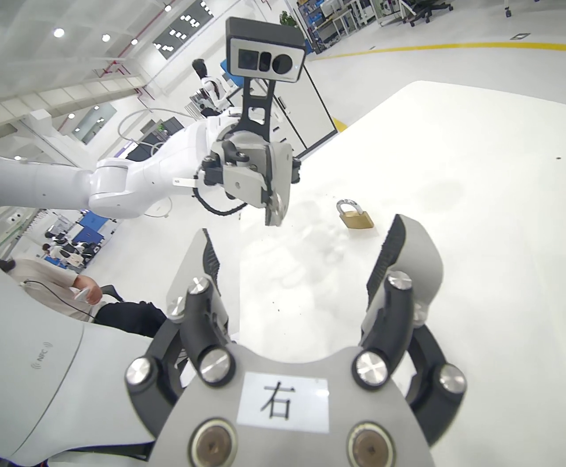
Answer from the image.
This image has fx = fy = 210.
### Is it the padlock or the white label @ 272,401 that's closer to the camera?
white label

